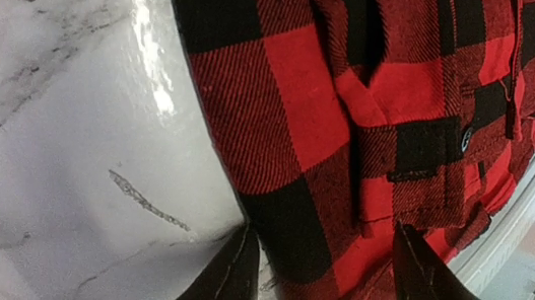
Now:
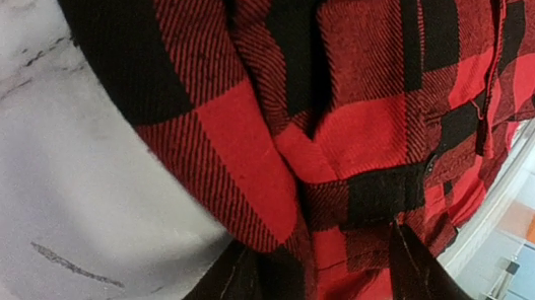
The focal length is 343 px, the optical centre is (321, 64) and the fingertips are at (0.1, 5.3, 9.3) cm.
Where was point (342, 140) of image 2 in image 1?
[391, 92]
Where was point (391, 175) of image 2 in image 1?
[432, 127]
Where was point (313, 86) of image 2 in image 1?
[369, 41]
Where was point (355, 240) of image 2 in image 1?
[401, 194]
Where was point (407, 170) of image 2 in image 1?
[446, 123]
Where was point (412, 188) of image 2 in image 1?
[451, 140]
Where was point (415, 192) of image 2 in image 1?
[454, 144]
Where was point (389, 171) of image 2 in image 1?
[430, 123]
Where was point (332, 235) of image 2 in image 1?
[380, 185]
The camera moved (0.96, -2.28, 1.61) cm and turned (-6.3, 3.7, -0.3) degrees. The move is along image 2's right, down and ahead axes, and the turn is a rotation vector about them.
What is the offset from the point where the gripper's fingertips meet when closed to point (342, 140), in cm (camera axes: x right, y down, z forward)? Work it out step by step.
Match in image 1: (391, 92)
Lens distortion: small
Without the rotation = (391, 92) rotated by (6.3, -3.7, 0.3) degrees = (368, 54)
Shift in y = 54 − 140 = -86 px
Pixels from centre = 54 − 64 = -10 px
Depth = (focal length × move down − pixels from centre × move ahead) / shift = (343 × (-2.28) − (-10) × 1.61) / (-86) = (-782.04 − (-16.1)) / (-86) = -765.94 / (-86) = 8.9 cm
Right of the camera = (x − centre x) × depth / focal length = (342 − 321) × 8.9 / 343 = 0.5 cm
Down from the camera = (y − centre y) × depth / focal length = (140 − 64) × 8.9 / 343 = 2.0 cm
From the fingertips = (right, down, depth) − fingertips = (0.5, 2.0, 8.9) − (0.1, 5.3, 9.3) = (0.4, -3.3, -0.4) cm
Is that point where the fingertips would close? no
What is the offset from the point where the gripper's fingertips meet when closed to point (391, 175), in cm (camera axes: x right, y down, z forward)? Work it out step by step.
Match in image 1: (432, 127)
Lens distortion: small
Without the rotation = (432, 127) rotated by (6.3, -3.7, 0.3) degrees = (406, 88)
Shift in y = 88 − 175 = -87 px
Pixels from centre = 88 − 64 = 24 px
Depth = (focal length × move down − pixels from centre × move ahead) / shift = (343 × (-2.28) − 24 × 1.61) / (-87) = (-782.04 − 38.64) / (-87) = -820.68 / (-87) = 9.4 cm
Right of the camera ≈ 2.0 cm
Down from the camera ≈ 3.2 cm
From the fingertips = (right, down, depth) − fingertips = (2.0, 3.2, 9.4) − (0.1, 5.3, 9.3) = (1.9, -2.1, 0.1) cm
Is that point where the fingertips would close? maybe
